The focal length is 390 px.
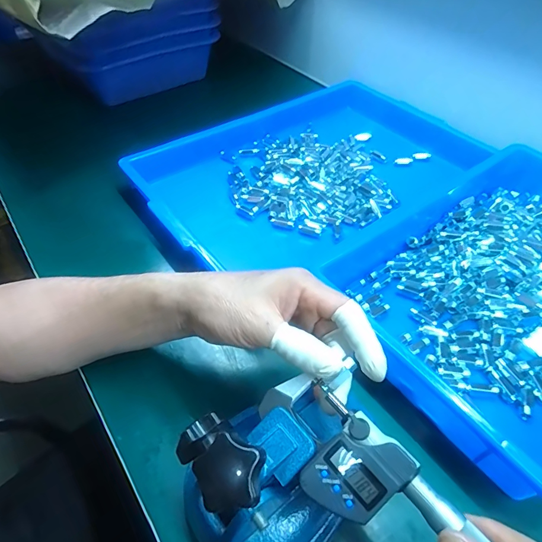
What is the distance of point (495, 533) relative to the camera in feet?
0.653

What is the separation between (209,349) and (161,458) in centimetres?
10.0

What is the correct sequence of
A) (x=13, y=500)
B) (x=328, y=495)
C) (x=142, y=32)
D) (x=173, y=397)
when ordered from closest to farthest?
1. (x=328, y=495)
2. (x=173, y=397)
3. (x=13, y=500)
4. (x=142, y=32)

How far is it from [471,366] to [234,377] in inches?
8.40

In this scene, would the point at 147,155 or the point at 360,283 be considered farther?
the point at 147,155

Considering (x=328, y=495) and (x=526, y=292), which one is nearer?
(x=328, y=495)

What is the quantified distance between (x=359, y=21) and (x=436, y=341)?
602mm

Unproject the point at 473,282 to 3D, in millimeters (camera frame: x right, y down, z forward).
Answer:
(207, 12, 399)

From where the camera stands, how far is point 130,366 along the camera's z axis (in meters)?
0.356

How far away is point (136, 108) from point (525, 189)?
2.099ft

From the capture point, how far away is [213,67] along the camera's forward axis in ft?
2.602

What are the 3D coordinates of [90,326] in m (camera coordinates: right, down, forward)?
(-0.145, 0.045, 0.314)

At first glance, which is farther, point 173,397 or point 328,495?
point 173,397

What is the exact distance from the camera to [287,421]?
243 mm

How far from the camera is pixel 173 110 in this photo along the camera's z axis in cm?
76.6

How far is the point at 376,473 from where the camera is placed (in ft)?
0.703

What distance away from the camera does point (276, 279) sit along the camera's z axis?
27.6 centimetres

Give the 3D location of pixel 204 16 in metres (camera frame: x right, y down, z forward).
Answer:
(-0.112, -0.430, 0.662)

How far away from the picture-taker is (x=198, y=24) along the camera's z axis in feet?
2.157

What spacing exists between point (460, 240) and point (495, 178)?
14.6 centimetres

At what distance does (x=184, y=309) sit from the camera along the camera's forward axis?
0.284 metres

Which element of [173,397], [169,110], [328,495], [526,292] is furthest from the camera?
[169,110]

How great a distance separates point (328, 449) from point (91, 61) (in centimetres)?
64.2
